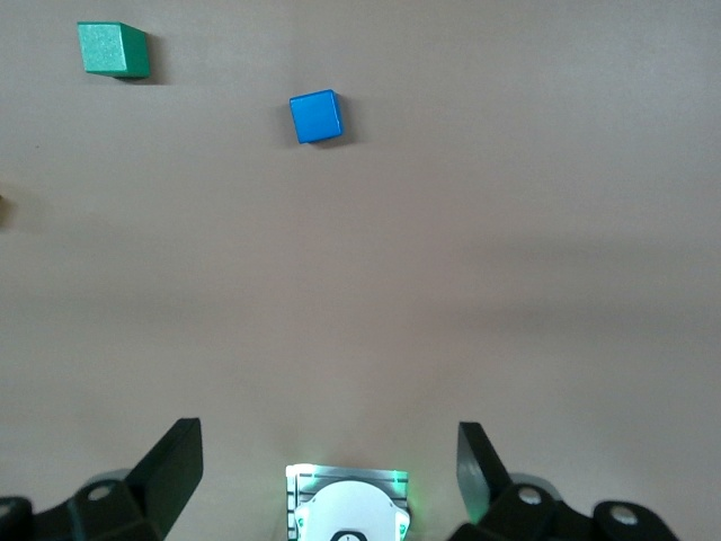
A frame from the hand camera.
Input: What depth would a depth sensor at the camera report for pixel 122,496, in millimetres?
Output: 106 millimetres
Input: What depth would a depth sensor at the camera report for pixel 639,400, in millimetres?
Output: 635 millimetres
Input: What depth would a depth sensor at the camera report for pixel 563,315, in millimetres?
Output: 597 millimetres
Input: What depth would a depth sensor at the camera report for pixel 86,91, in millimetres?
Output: 530 millimetres
